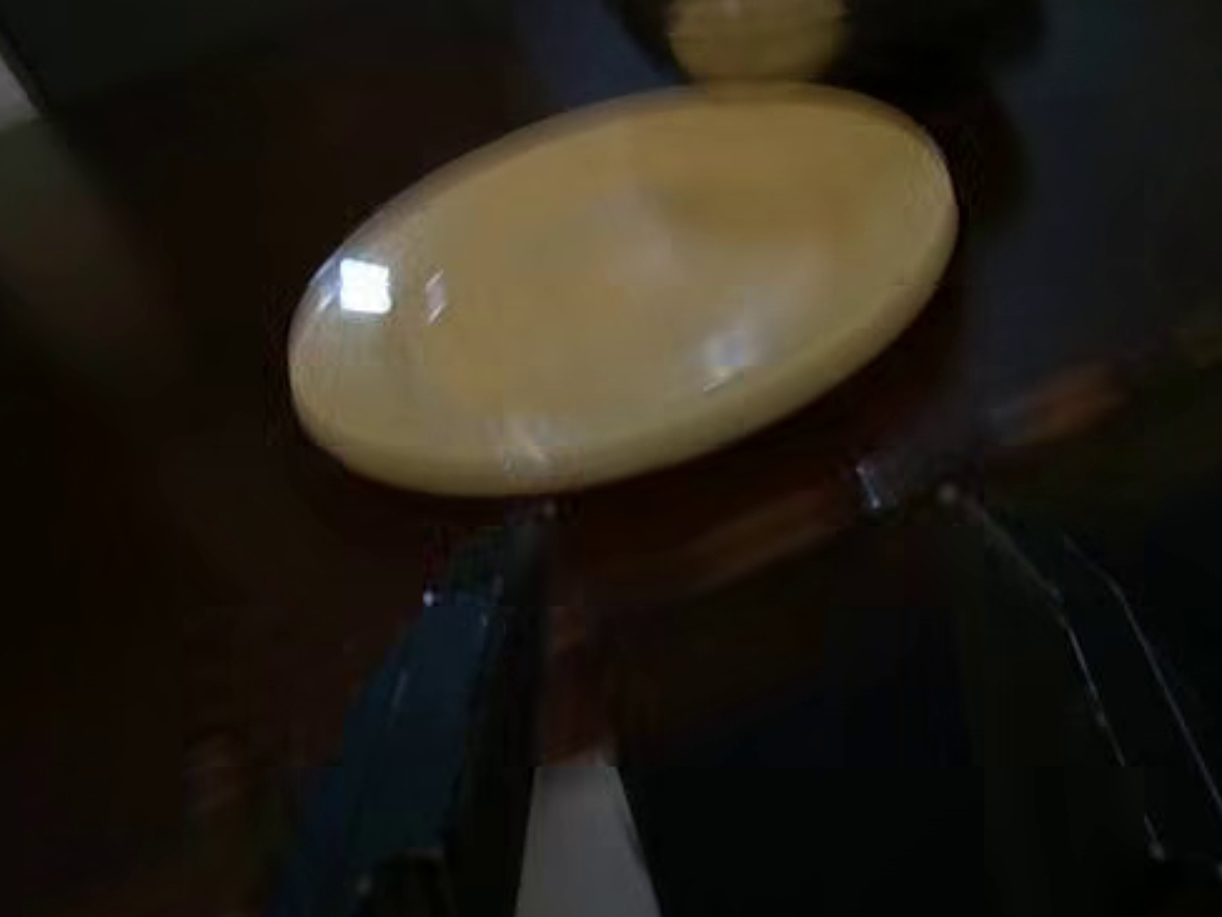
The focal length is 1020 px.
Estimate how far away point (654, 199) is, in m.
0.347
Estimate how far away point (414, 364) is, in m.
0.293
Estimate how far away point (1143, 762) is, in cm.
6.8
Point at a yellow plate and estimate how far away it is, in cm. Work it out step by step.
Location: (672, 316)
Endpoints: (292, 398), (948, 179)
Size in pixels = √((948 − 292)² + (398 − 179)²) = 692 px
True size ≈ 19.2 cm
Distance from the camera = focal length × true size ÷ size in pixels = 1020 × 19.2 ÷ 692 = 28.3 cm
